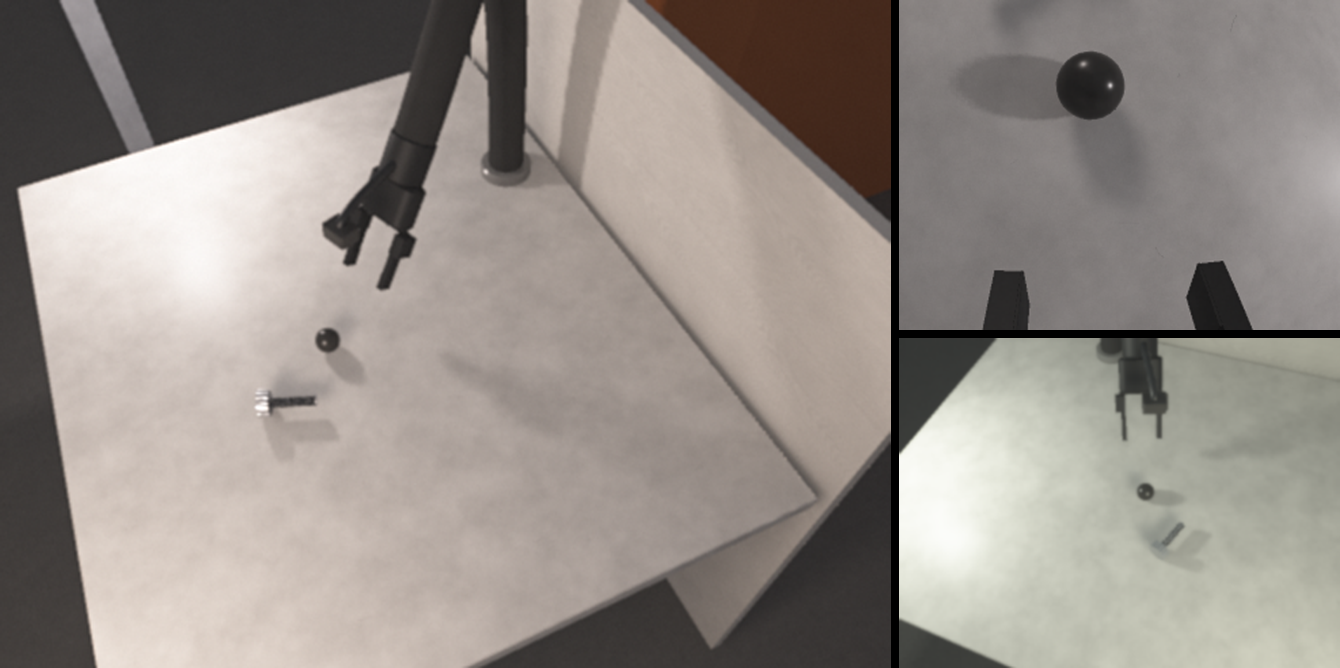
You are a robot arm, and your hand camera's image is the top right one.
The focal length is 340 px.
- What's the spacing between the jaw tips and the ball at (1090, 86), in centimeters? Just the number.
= 9.6
